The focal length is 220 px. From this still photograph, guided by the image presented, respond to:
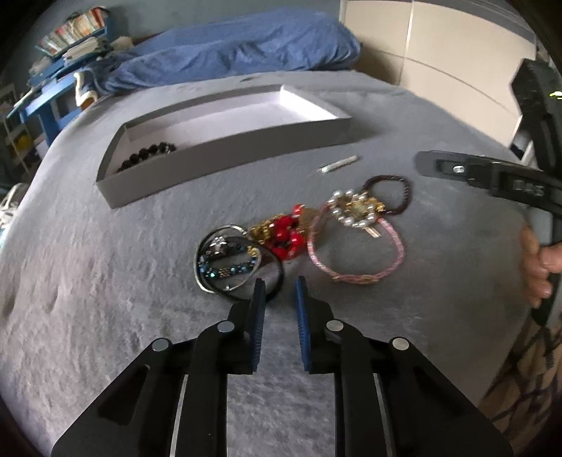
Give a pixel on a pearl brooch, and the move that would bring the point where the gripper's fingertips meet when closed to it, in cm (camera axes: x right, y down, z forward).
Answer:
[354,209], offset (5.9, -5.3, 3.5)

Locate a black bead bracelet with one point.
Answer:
(143,153)

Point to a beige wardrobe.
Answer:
[439,53]

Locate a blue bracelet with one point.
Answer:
[228, 262]

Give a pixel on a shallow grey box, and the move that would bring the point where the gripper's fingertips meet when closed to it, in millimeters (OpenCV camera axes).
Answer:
(224, 155), offset (-53, -109, 62)

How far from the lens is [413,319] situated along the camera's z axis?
10.8 cm

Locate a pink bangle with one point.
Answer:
(354,251)

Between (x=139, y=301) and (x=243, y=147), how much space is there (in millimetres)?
161

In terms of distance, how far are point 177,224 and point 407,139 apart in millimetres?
349

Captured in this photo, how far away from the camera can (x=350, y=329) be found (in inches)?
2.94

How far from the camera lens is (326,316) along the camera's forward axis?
0.09m

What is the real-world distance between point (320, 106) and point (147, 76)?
87.0 centimetres

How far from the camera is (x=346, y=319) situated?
4.40 inches

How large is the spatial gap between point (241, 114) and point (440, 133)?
1.386 ft

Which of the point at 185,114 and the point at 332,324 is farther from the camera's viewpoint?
the point at 185,114

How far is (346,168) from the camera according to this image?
0.21m

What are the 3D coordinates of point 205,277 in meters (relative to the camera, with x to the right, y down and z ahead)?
(-0.047, 0.028, 0.128)

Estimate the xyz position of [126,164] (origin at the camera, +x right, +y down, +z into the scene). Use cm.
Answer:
(-18.4, -8.1, 20.1)

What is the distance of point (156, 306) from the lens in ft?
0.37

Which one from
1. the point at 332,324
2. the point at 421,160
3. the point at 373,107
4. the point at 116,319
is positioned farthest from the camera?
the point at 373,107

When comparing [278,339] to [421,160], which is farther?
[421,160]

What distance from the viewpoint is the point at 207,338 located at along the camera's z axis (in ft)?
0.23

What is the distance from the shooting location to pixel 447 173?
0.381ft
